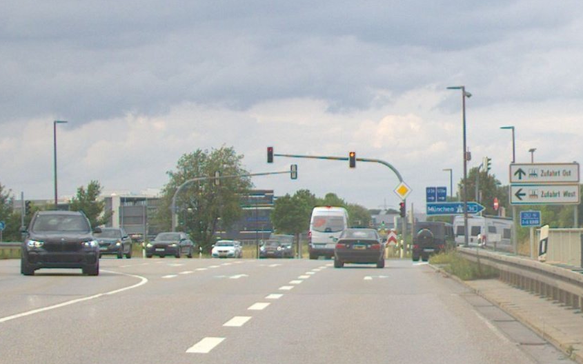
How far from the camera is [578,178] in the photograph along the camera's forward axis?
190 feet

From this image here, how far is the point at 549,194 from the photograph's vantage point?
2266 inches

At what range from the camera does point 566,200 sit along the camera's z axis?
57826 mm

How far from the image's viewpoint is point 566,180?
57792mm
